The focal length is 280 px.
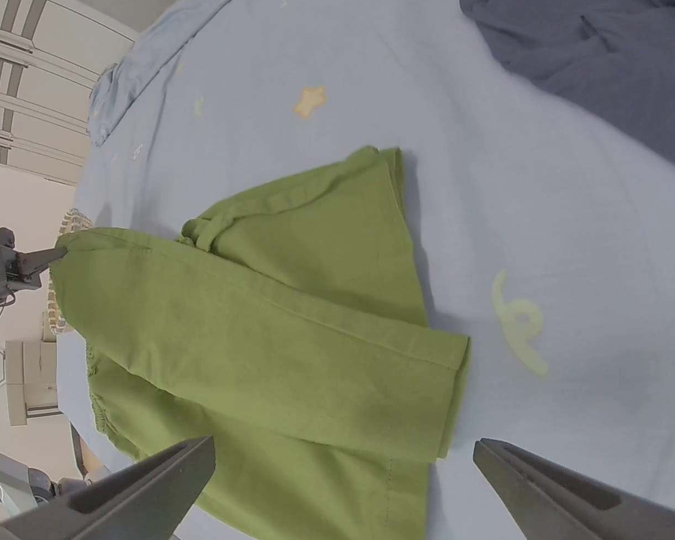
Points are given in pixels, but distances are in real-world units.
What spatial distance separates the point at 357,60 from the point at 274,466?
32.1cm

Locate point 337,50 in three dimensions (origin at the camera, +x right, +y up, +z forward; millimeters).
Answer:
(0, 199, 227)

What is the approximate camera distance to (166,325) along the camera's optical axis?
0.225 metres

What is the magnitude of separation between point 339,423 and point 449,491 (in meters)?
0.071

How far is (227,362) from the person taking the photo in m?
0.181

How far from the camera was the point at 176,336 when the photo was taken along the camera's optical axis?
0.215m

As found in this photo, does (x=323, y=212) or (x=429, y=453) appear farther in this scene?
(x=323, y=212)

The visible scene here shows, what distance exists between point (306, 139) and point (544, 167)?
0.169 metres

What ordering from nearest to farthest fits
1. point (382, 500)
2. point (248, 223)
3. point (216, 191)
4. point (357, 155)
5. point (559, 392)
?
point (559, 392) → point (382, 500) → point (357, 155) → point (248, 223) → point (216, 191)

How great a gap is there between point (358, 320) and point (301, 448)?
3.88 inches

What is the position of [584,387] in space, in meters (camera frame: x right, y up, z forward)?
(0.114, -0.051, 0.098)

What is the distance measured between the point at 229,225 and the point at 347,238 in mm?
101

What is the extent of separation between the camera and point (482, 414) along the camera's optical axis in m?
0.119

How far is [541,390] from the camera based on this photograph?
108 millimetres

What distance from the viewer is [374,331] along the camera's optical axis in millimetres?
143

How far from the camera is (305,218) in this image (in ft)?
0.636

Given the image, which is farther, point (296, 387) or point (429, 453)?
point (296, 387)

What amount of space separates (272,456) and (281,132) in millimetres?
261

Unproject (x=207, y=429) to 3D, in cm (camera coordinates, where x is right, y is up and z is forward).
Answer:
(-10.8, -12.8, 19.8)

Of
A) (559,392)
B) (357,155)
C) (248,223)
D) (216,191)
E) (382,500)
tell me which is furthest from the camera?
(216,191)

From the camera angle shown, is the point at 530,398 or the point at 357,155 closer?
the point at 530,398

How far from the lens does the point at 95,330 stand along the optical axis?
10.06 inches

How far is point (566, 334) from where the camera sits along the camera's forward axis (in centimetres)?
10.8
